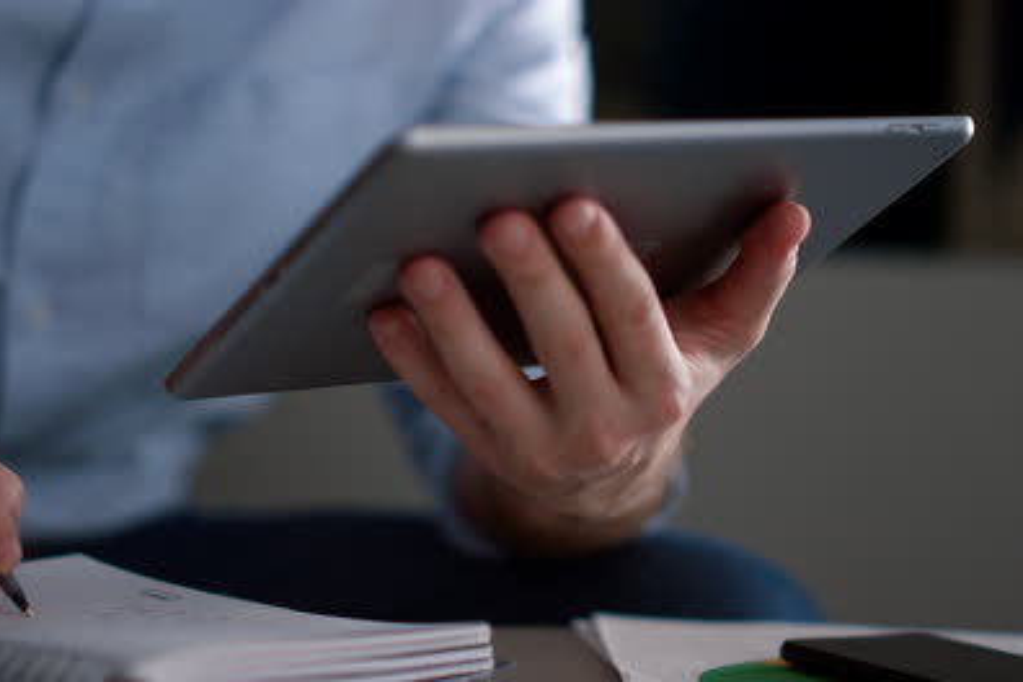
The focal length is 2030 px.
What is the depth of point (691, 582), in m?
0.864
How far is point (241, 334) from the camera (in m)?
0.629
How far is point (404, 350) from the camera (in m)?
0.651
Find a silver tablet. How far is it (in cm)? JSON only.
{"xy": [541, 171], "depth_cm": 58.9}
